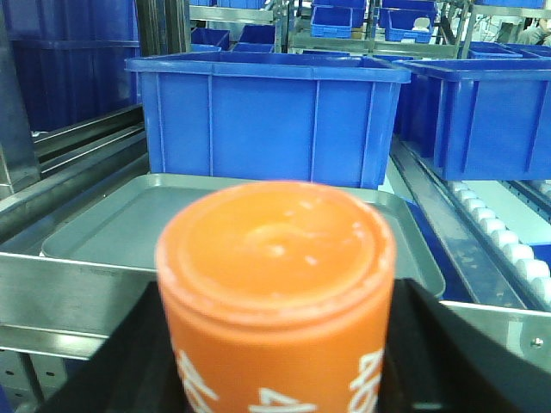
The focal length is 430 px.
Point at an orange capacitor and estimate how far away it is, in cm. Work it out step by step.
Pixel: (275, 275)
Endpoints: (161, 297), (392, 297)
Apparent size = 392 - 161 = 231 px
Real size ≈ 4.3 cm
Depth = focal length × real size / apparent size = 430 × 4.3 / 231 = 8.0 cm
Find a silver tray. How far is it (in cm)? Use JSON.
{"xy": [103, 224], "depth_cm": 46.8}
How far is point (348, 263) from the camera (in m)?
0.079
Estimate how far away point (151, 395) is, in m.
0.091
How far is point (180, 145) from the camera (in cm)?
58.4
